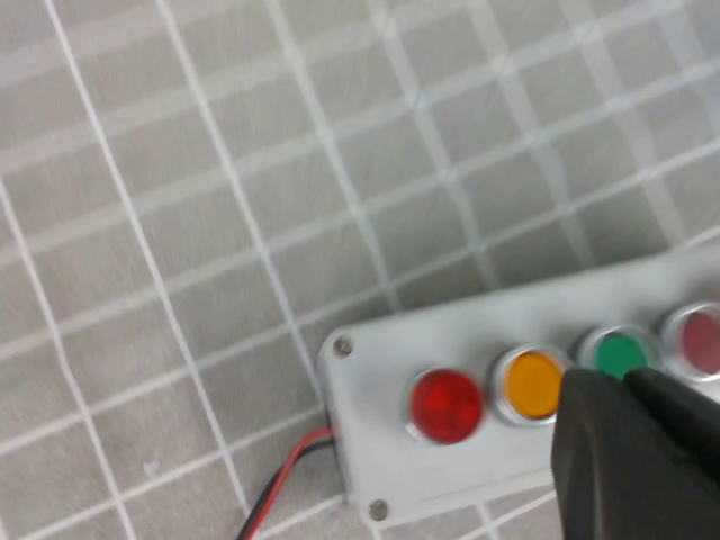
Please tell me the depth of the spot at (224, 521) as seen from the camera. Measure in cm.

roughly 29 cm

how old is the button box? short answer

can't tell from the photo

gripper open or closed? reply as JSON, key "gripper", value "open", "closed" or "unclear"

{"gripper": "unclear"}

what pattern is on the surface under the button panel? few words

grid of white lines

